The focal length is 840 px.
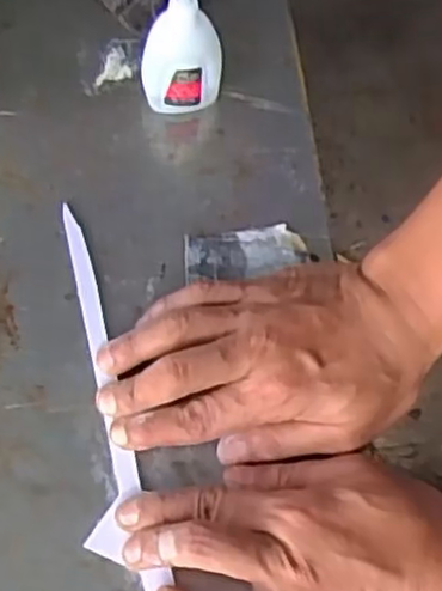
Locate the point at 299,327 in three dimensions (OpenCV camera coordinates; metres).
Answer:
(0.036, 0.015, 0.397)

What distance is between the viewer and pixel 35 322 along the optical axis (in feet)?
1.438

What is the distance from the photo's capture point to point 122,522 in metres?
0.391

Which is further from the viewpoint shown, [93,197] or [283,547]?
[93,197]

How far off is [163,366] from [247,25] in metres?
0.248

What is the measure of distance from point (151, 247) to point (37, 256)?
2.45 inches

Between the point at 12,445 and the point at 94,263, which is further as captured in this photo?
the point at 94,263

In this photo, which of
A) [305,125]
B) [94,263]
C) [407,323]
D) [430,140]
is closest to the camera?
[407,323]

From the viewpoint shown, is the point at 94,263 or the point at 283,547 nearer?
the point at 283,547

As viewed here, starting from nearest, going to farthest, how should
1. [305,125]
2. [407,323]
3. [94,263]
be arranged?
[407,323]
[94,263]
[305,125]

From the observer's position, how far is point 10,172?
47.3 cm

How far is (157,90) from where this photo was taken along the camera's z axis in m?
0.480

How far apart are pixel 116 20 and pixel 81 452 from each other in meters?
0.270

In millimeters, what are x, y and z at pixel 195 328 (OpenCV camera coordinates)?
(-13, 16, 405)

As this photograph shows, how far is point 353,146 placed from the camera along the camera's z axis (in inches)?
53.05

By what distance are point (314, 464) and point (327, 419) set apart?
22 mm

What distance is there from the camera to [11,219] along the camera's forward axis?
0.459m

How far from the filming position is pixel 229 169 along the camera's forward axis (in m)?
0.479

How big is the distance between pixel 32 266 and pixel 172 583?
0.593 feet

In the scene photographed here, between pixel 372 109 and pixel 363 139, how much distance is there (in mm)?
66

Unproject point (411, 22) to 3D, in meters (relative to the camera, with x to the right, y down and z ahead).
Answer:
(0.346, -0.498, 1.558)

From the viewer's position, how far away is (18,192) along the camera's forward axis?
18.37 inches

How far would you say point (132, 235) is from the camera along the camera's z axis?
460mm
